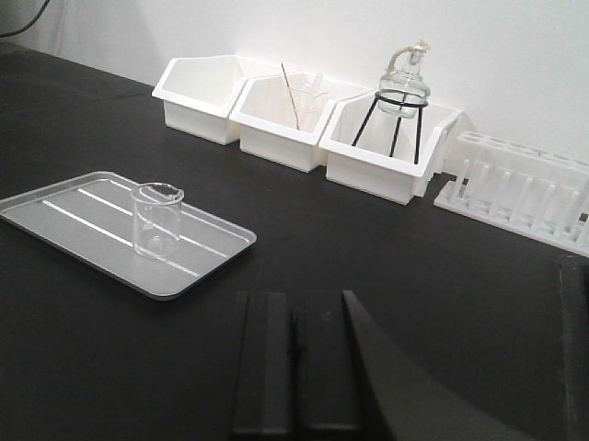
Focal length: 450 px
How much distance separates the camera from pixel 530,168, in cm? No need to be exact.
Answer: 63
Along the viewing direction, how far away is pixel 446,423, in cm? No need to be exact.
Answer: 7
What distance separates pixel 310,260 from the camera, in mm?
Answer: 474
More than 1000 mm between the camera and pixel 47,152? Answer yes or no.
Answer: no
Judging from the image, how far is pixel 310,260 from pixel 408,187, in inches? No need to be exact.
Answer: 9
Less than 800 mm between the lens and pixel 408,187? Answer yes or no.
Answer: yes
